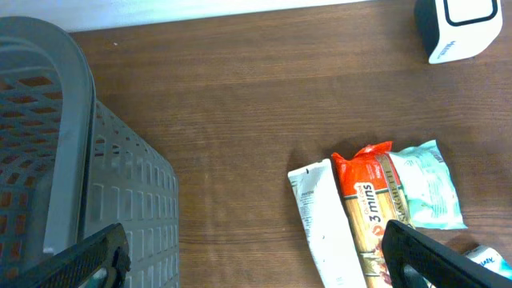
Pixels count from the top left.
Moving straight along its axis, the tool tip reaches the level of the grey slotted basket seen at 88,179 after 5.3 centimeters.
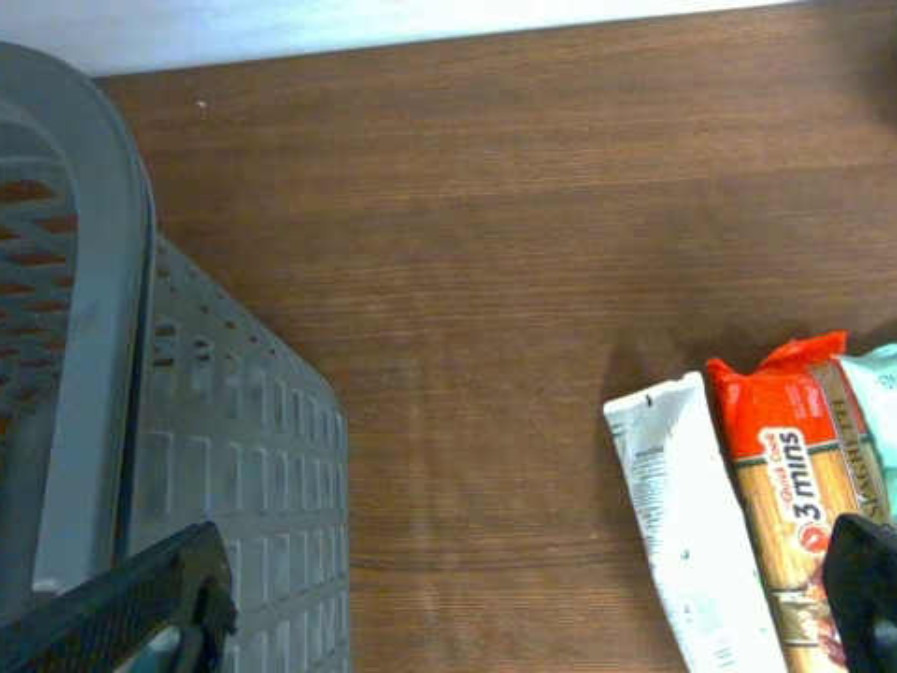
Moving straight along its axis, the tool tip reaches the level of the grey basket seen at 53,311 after 23.5 centimeters.
